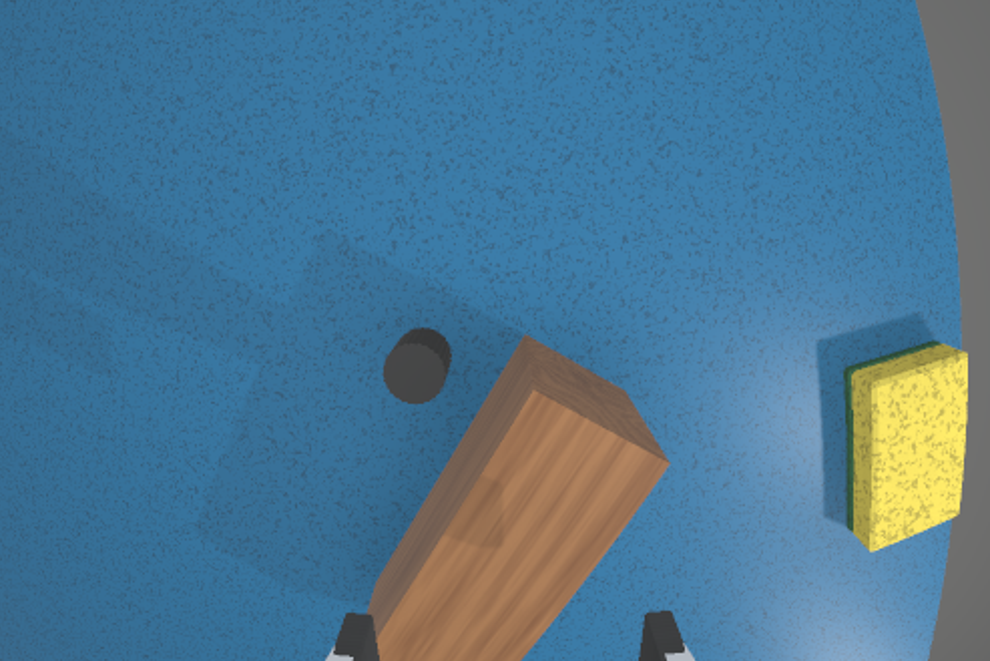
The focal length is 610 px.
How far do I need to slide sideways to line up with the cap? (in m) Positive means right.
-0.030

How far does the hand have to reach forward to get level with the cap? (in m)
0.080

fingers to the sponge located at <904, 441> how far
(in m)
0.189

